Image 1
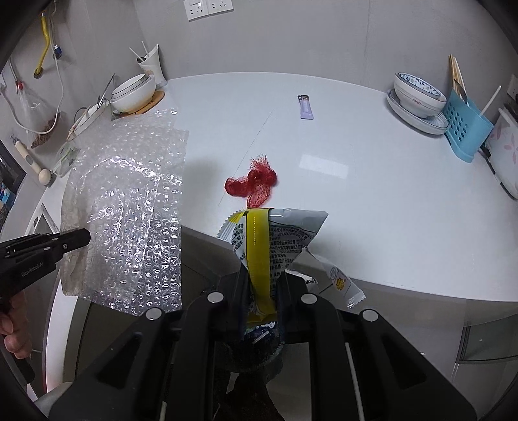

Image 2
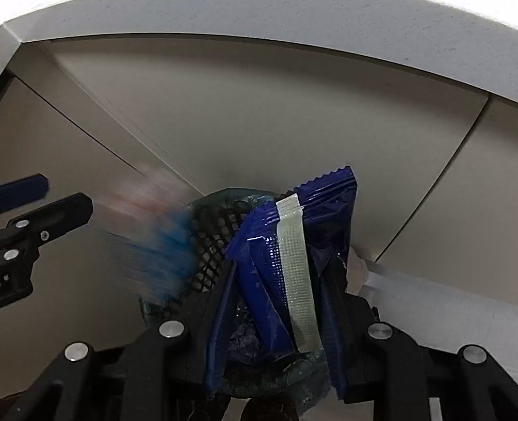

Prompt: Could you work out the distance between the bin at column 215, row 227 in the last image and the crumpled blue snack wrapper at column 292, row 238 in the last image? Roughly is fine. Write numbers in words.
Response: forty centimetres

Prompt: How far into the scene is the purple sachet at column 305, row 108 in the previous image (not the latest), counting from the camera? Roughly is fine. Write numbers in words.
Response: thirty-nine centimetres

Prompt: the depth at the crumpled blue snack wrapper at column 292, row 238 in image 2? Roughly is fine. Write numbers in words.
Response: ten centimetres

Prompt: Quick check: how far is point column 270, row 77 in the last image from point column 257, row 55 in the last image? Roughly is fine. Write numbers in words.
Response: two centimetres

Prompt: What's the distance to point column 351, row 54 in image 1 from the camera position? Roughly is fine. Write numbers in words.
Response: thirty-nine centimetres

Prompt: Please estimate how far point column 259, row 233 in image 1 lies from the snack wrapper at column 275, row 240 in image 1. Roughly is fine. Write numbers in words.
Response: one centimetre

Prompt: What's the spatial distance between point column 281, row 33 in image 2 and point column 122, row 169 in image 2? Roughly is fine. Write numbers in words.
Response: forty-three centimetres

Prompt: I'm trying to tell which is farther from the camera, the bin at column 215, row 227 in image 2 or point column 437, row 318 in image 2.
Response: point column 437, row 318 in image 2

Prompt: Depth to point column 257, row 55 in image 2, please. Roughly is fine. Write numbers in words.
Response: eighteen centimetres

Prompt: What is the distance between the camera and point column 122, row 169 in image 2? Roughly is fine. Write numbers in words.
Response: forty-nine centimetres

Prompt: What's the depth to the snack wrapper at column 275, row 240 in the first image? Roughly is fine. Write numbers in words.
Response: ten centimetres

